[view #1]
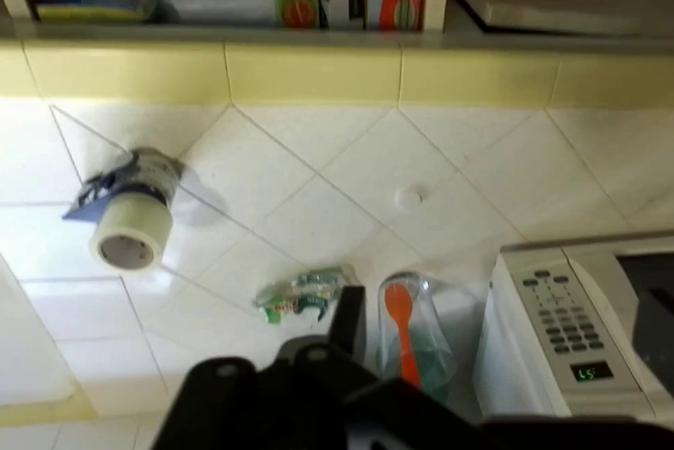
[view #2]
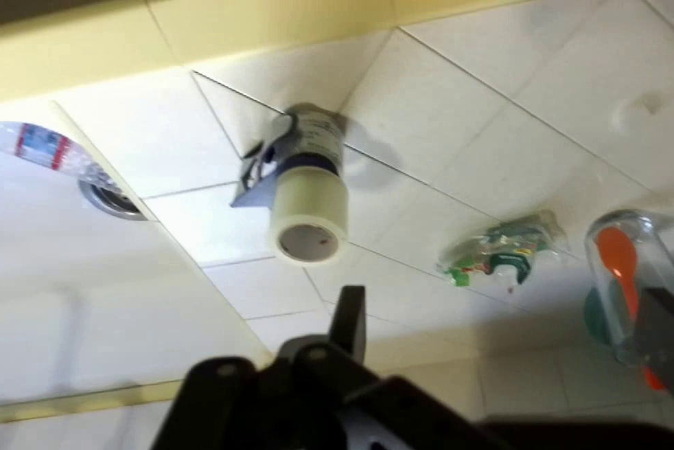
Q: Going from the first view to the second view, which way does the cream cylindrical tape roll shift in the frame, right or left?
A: right
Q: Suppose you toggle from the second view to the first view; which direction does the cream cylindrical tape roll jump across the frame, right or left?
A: left
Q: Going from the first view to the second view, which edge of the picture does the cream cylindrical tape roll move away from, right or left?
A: left
